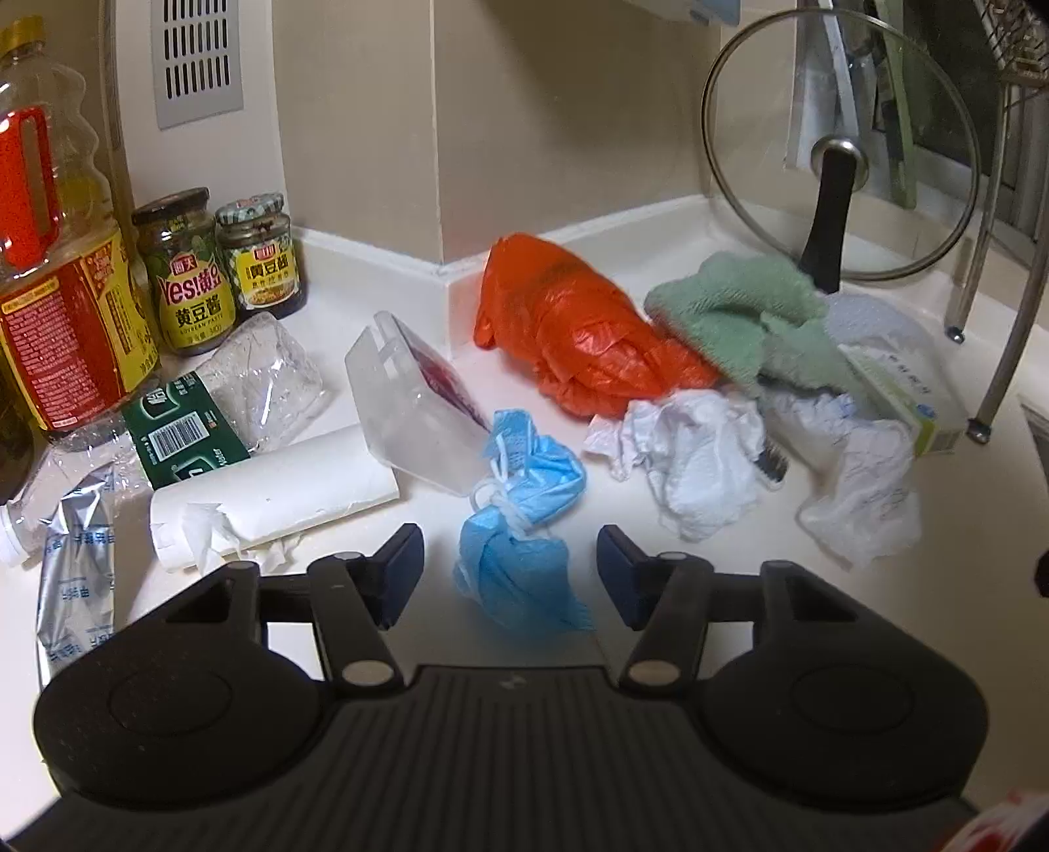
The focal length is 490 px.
**Question:** Which is horizontally closer to the image's right edge, the crumpled blue mask or the crushed bottle at column 217, row 407?
A) the crushed bottle
B) the crumpled blue mask
**Answer:** B

**Question:** Turn this picture through a half turn: is the white plastic bag at column 859, row 492 then on the left or right of it?
A) right
B) left
**Answer:** B

